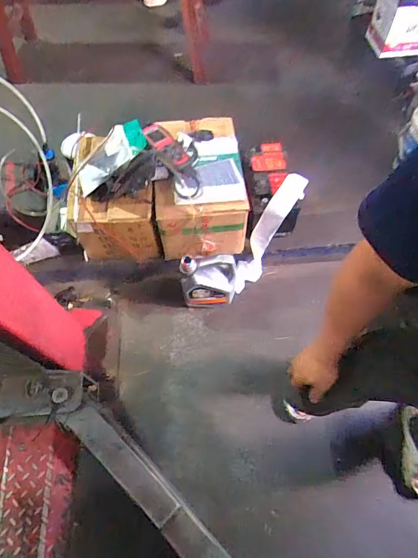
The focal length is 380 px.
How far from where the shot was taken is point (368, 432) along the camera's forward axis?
1236 mm

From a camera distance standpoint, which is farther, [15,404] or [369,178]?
[369,178]

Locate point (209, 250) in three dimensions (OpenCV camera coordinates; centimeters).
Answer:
(0.3, -10.3, 137.5)

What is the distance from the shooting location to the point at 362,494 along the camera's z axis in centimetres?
118.8

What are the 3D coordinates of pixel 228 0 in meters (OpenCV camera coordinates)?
(0.118, -1.653, 2.232)

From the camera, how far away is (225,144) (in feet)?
4.346

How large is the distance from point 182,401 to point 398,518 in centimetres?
75.9

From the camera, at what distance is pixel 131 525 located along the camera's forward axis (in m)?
1.156

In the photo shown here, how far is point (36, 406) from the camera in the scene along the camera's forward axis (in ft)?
3.588

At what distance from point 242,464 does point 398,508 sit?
49.8 cm

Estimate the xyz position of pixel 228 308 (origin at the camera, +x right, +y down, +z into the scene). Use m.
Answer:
(0.077, 0.115, 1.452)

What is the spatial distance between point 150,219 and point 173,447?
2.445 feet

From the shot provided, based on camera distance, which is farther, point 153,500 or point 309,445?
point 309,445

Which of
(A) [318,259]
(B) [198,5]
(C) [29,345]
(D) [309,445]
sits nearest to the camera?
(C) [29,345]

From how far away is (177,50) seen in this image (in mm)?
2064

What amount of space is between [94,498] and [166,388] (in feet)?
1.284

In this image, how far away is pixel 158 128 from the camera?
1.268m

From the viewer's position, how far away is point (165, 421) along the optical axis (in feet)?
4.132

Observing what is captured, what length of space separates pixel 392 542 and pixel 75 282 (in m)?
1.388

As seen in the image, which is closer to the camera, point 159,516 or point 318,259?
point 159,516

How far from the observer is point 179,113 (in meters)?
2.086

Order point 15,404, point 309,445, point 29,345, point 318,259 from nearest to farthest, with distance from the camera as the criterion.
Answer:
point 29,345
point 15,404
point 309,445
point 318,259

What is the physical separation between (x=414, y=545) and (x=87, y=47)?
2.906m
